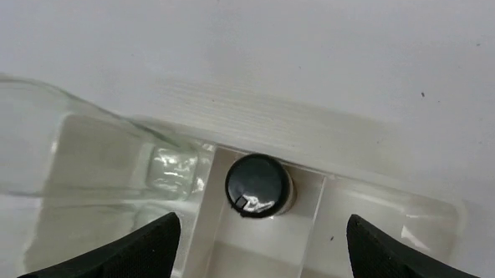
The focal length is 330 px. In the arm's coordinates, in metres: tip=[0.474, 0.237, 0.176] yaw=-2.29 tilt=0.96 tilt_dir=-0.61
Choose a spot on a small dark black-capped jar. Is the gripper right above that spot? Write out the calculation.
Small dark black-capped jar: pixel (259, 185)
Going straight down, the gripper lands at: (280, 216)
Gap right in the picture ≈ -0.011 m
Gap up in the picture ≈ 0.019 m
Picture right, in the arm's axes = (cos(yaw), sin(yaw)) = (cos(-2.29), sin(-2.29)) = (-0.659, -0.752)
Picture up, in the arm's axes = (-sin(yaw), cos(yaw)) = (0.752, -0.659)
Move = gap right · picture right + gap up · picture up = -0.011 · (-0.659, -0.752) + 0.019 · (0.752, -0.659) = (0.022, -0.004) m
New position = tip + move = (0.474, 0.237) + (0.022, -0.004) = (0.496, 0.233) m
Distance to move = √(0.022² + (-0.004)²) = 0.022 m
Lined up (within 0.02 m)? 0.022 ≥ 0.02, so no
